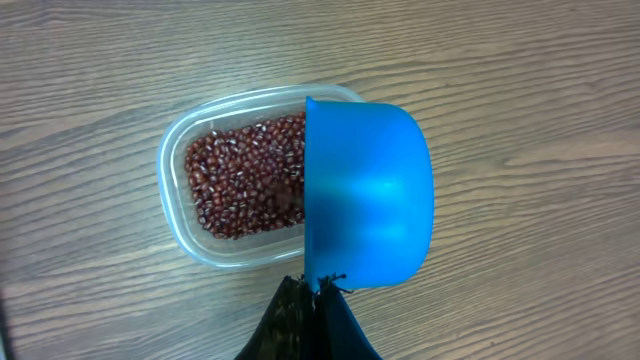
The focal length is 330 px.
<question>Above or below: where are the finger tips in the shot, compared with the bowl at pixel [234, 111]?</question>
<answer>Below.</answer>
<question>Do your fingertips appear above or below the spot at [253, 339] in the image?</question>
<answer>Above.</answer>
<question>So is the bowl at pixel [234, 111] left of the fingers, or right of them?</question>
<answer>Left.</answer>
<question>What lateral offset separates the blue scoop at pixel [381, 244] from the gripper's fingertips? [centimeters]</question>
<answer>2.0 cm to the right.</answer>
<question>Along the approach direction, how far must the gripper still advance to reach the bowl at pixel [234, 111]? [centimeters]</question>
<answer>Approx. 15.5 cm.</answer>
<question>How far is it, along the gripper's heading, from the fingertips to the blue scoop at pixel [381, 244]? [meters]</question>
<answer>Approx. 0.010 m.</answer>
